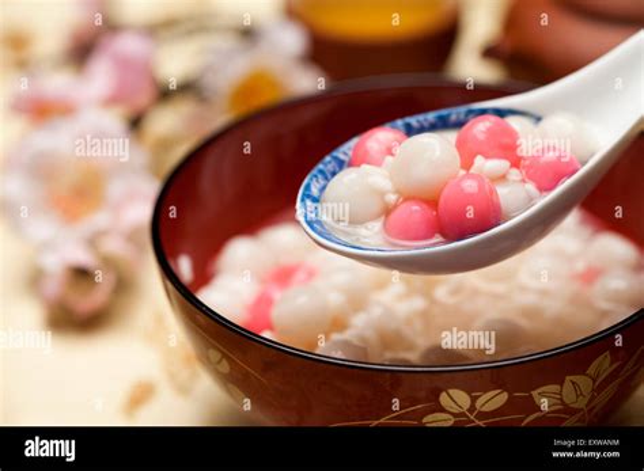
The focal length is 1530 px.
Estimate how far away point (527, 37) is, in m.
0.358
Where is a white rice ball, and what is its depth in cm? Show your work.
Position in the image: (424, 166)
Edge pixels: (396, 189), (451, 144)
Size in the image = sqrt((451 - 396)**2 + (189 - 144)**2) = 71 px
True size ~ 1.2 cm
Depth = focal length * true size / size in the image = 1530 * 1.2 / 71 = 25.9 cm
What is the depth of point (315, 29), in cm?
37.0
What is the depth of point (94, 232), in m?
0.321
